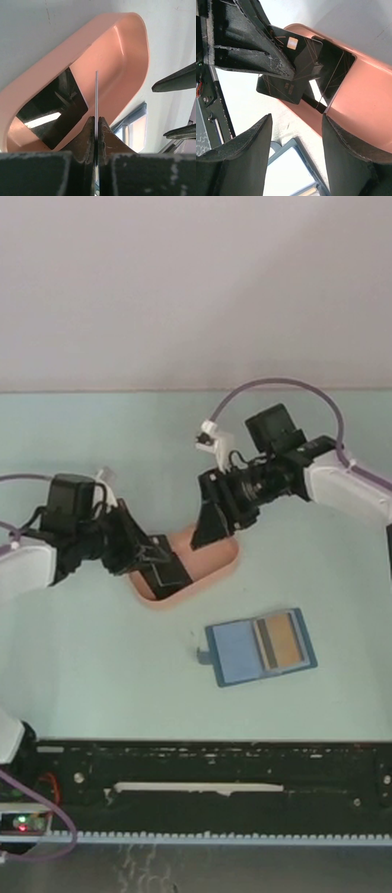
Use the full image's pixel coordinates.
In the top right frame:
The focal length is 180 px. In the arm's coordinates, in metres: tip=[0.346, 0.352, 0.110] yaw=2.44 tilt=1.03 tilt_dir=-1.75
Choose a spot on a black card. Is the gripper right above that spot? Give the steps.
Black card: pixel (281, 84)
Going straight down, the gripper lands at: (343, 108)
Error right in the picture ≈ -0.046 m
Error up in the picture ≈ 0.030 m
Picture right, in the arm's axes = (cos(yaw), sin(yaw)) = (cos(2.44), sin(2.44)) = (-0.764, 0.645)
Picture up, in the arm's axes = (-sin(yaw), cos(yaw)) = (-0.645, -0.764)
Move = error right × picture right + error up × picture up = -0.046 × (-0.764, 0.645) + 0.030 × (-0.645, -0.764) = (0.016, -0.053) m
New position = tip + move = (0.346, 0.352) + (0.016, -0.053) = (0.362, 0.299) m
Distance to move = √(0.016² + (-0.053)²) = 0.055 m
Lined up (within 0.02 m)? 0.055 ≥ 0.02, so no
